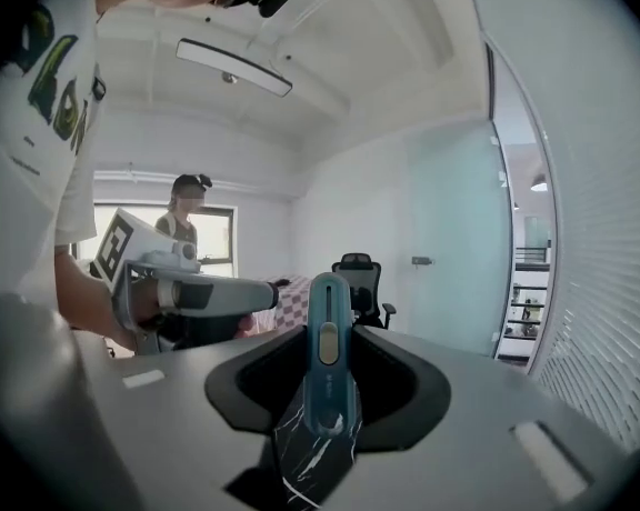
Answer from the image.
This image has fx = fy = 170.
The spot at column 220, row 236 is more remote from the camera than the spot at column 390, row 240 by 1.02 m.
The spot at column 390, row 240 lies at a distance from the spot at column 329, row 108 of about 2.21 m.
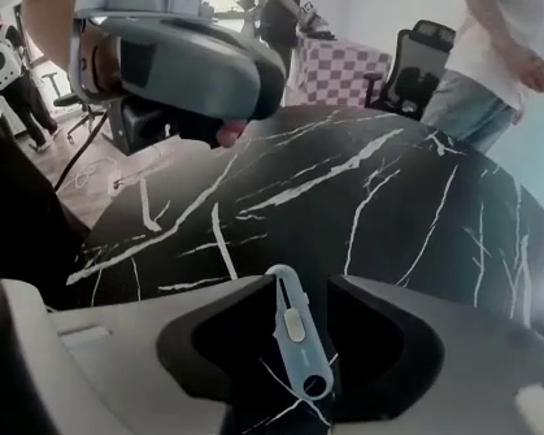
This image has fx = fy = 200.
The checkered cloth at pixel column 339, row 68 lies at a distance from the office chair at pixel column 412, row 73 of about 0.61 m.
